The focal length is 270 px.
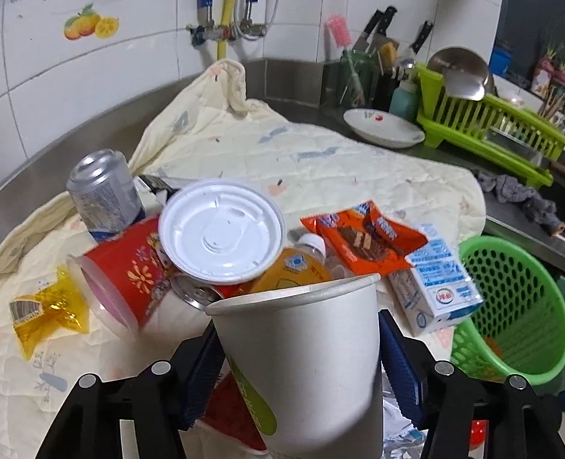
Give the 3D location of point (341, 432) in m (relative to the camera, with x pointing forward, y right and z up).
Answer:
(0.074, 0.019, -0.071)

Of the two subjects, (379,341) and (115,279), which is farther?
(115,279)

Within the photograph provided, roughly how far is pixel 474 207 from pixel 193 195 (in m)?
0.410

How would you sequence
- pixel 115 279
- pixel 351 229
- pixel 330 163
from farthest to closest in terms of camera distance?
pixel 330 163, pixel 351 229, pixel 115 279

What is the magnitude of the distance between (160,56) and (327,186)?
391 mm

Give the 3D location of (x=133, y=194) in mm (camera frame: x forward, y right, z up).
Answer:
(236, -146, 36)

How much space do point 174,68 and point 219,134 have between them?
17.1 centimetres

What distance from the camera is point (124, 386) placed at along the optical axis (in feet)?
0.225

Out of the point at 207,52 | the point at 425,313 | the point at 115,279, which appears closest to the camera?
the point at 115,279

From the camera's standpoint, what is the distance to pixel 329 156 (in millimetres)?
442

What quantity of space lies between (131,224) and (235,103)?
385mm

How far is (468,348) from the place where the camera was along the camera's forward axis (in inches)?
10.63

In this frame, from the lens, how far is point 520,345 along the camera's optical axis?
33.5 cm

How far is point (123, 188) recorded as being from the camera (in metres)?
0.218

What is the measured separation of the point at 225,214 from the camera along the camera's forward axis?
0.725ft

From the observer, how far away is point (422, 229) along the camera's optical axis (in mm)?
256

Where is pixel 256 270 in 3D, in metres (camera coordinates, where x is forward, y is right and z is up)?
(0.183, -0.018, -0.028)

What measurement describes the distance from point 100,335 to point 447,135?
0.691 m

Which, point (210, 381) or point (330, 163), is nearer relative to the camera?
point (210, 381)

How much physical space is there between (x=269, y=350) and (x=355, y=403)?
3.7 centimetres

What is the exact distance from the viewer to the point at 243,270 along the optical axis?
7.24 inches

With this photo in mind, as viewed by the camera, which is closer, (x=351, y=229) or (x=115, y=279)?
(x=115, y=279)

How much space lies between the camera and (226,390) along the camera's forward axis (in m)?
0.118
